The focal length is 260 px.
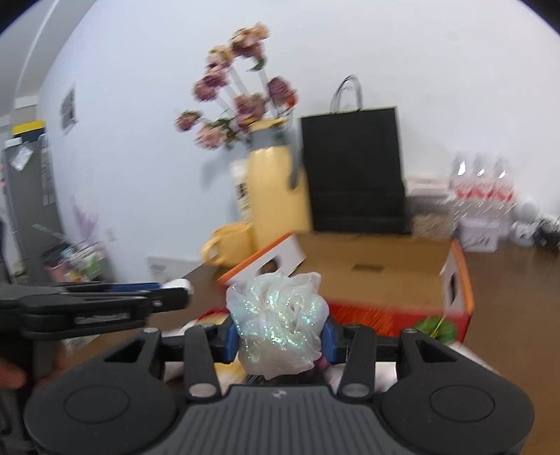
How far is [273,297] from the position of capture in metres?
0.123

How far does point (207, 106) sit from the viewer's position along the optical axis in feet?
2.687

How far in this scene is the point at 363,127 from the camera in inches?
21.35

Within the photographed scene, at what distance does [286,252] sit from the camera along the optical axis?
51.5 centimetres

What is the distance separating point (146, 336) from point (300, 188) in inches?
20.18

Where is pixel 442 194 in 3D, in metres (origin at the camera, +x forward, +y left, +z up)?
(0.477, -0.350, 0.125)

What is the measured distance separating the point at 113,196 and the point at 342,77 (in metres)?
1.333

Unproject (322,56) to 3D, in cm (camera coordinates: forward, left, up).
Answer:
(59.2, -12.1, 56.3)

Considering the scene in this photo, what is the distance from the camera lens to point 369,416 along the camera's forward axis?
4.6cm

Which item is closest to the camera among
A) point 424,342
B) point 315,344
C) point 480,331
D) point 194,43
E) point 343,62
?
point 424,342

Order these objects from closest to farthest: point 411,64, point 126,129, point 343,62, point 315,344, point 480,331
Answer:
point 315,344, point 480,331, point 411,64, point 343,62, point 126,129

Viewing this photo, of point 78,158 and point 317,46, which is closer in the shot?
point 317,46

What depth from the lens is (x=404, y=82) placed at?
1.744 ft

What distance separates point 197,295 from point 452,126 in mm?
743

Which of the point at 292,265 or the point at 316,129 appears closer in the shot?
the point at 292,265

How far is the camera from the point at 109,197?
129.2cm

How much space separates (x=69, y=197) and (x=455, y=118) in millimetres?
2488

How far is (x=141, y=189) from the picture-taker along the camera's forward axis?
112.8 centimetres

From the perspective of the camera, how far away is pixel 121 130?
1.061m

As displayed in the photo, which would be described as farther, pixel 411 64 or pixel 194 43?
pixel 194 43

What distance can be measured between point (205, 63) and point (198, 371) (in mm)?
1044

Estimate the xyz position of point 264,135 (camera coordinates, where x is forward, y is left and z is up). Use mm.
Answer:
(525, 37, 253)

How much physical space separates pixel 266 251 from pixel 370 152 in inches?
13.43
